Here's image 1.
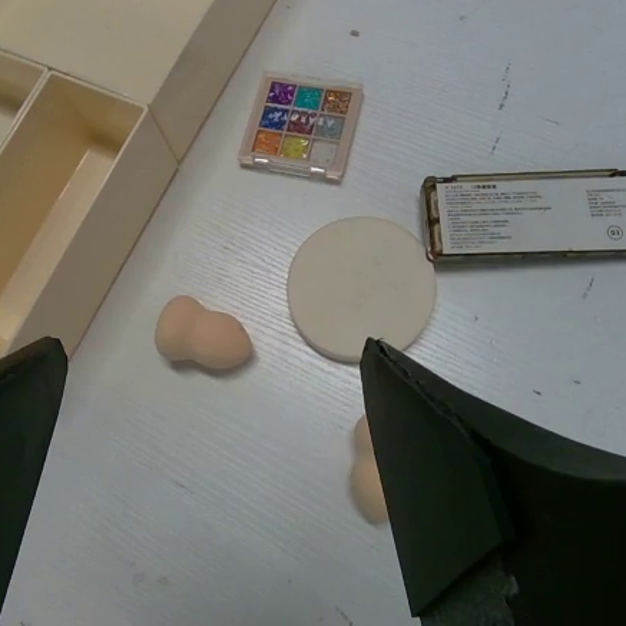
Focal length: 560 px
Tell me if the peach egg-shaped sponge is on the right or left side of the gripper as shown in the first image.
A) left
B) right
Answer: A) left
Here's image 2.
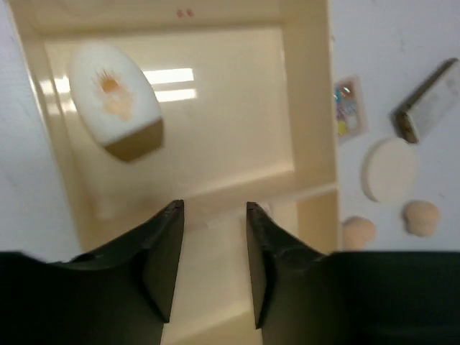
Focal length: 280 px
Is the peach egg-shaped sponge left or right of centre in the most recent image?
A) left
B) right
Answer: B) right
